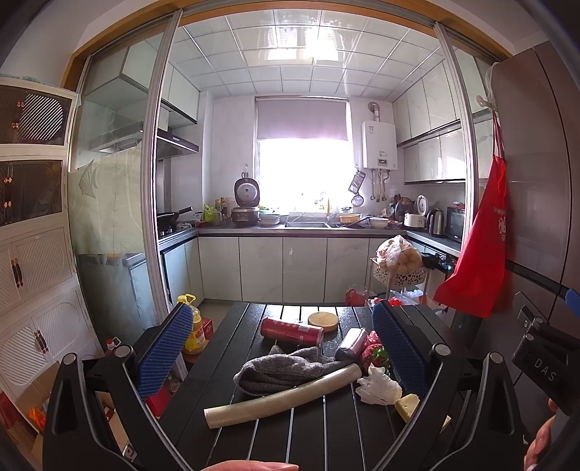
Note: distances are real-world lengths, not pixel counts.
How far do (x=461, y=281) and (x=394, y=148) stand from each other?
80.84 inches

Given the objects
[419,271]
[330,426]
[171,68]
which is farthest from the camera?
[171,68]

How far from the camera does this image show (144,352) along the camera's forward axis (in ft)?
0.228

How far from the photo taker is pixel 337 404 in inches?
14.63

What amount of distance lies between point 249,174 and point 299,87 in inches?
49.60

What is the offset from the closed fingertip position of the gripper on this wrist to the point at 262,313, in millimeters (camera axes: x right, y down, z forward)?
(-82, 207, 639)

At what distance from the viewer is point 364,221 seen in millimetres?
2315

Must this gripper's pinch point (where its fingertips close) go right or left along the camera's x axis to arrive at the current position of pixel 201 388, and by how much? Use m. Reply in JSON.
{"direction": "left", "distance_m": 0.189}

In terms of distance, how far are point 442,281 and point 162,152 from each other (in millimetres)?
2595

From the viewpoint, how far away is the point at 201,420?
0.317 metres

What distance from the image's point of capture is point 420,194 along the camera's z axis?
222.6 centimetres

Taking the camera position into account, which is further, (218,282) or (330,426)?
(218,282)

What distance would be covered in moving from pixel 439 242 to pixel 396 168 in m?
1.285

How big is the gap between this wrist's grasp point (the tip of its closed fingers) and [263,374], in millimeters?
352

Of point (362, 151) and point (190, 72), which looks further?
point (362, 151)

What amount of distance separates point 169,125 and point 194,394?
273.9 cm

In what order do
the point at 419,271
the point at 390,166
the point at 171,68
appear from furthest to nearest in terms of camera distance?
the point at 390,166 → the point at 171,68 → the point at 419,271

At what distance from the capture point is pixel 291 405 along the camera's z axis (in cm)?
35.5

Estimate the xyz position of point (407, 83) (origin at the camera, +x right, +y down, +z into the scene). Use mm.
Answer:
(1340, -1787, 1718)

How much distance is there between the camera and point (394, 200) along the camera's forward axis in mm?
2340

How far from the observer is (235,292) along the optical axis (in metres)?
2.287

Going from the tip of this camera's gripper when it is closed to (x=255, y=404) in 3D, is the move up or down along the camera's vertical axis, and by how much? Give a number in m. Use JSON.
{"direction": "down", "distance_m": 0.260}

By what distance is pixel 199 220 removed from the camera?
2.391m

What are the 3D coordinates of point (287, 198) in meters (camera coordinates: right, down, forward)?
(0.016, -0.565, 2.620)

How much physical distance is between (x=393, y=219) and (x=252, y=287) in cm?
168.8

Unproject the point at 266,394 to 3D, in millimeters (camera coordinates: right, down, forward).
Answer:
(-38, 295, 376)
